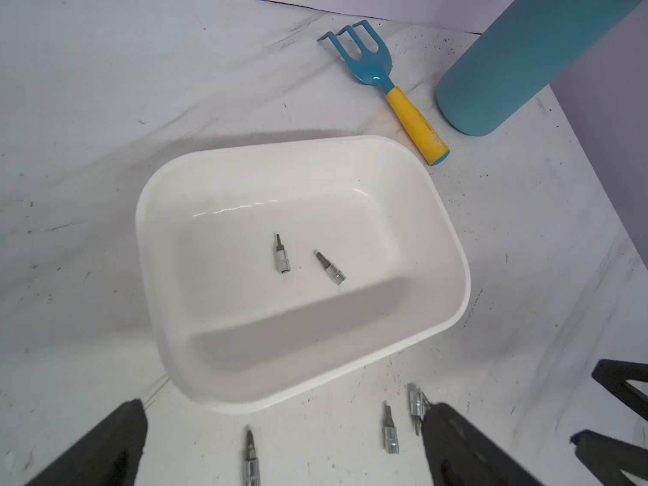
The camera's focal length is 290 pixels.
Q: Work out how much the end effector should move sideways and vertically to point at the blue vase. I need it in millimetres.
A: 255 mm to the right, 141 mm up
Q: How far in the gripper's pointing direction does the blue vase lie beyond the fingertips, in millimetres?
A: 288 mm
